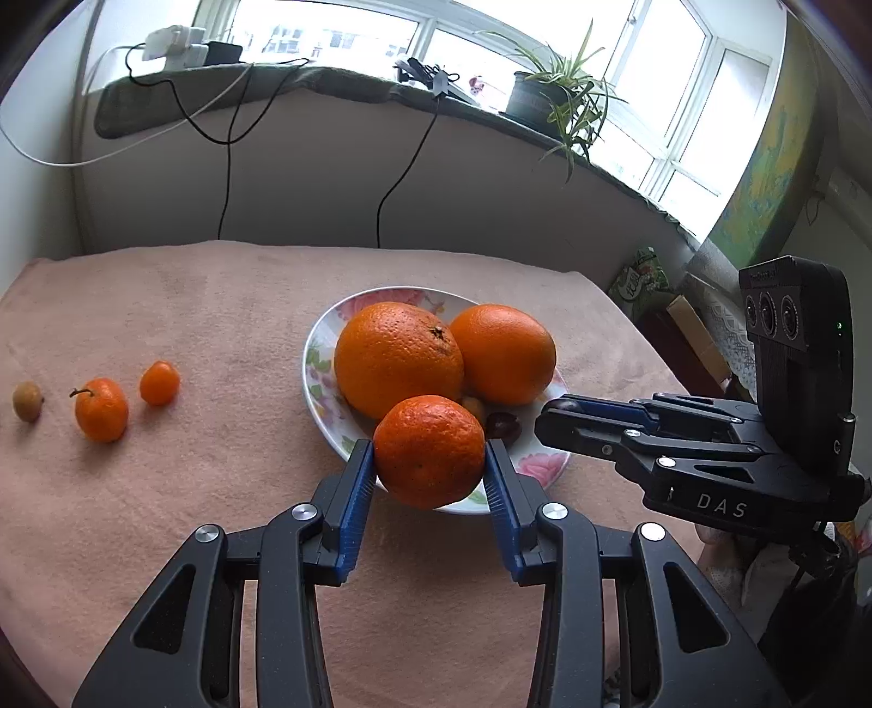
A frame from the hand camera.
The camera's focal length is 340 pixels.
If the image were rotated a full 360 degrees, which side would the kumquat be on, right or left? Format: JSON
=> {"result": "left"}
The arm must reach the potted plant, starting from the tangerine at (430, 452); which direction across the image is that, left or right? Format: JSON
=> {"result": "right"}
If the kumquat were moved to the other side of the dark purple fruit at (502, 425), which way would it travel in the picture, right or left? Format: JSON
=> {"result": "right"}
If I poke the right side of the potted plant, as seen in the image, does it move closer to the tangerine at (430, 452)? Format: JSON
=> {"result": "yes"}
